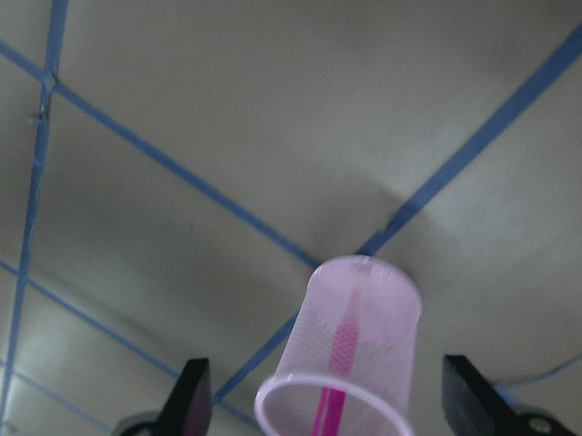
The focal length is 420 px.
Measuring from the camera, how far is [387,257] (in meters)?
0.270

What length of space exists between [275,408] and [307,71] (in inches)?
7.33

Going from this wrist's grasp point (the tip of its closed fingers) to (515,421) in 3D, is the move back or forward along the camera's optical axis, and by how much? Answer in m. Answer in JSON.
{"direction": "back", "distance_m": 0.051}

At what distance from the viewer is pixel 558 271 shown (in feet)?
0.788

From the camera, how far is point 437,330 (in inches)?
11.25

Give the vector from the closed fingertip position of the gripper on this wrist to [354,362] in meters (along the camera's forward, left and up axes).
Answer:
(0.058, -0.020, -0.017)

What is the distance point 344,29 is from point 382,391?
0.181 meters

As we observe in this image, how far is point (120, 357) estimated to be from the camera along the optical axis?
1.371 feet

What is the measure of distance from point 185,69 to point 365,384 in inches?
7.85

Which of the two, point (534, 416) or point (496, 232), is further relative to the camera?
point (496, 232)

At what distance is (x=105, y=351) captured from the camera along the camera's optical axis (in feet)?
1.381

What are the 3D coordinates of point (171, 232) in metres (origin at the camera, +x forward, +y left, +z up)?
(0.315, 0.090, -0.011)

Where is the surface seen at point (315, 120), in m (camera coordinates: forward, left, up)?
(0.239, -0.013, 0.055)

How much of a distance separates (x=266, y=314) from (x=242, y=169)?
121 mm

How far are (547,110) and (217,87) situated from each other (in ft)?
0.570

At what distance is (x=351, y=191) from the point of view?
0.254 meters

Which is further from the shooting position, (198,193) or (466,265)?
(198,193)

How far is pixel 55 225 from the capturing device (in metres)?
0.350

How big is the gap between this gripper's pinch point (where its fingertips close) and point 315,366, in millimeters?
61

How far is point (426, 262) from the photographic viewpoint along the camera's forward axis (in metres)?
0.263

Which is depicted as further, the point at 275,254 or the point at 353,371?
the point at 275,254

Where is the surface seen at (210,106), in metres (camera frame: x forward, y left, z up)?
(0.254, 0.050, 0.067)

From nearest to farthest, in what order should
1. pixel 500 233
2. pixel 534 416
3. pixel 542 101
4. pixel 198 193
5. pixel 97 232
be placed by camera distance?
1. pixel 534 416
2. pixel 542 101
3. pixel 500 233
4. pixel 198 193
5. pixel 97 232

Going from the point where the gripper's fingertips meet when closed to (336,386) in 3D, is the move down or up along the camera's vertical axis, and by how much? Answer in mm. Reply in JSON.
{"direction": "down", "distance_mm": 26}

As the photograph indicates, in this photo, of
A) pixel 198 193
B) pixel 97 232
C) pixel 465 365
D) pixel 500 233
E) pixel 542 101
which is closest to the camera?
pixel 465 365

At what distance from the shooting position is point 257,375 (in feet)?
1.205

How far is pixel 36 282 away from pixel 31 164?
0.132 meters
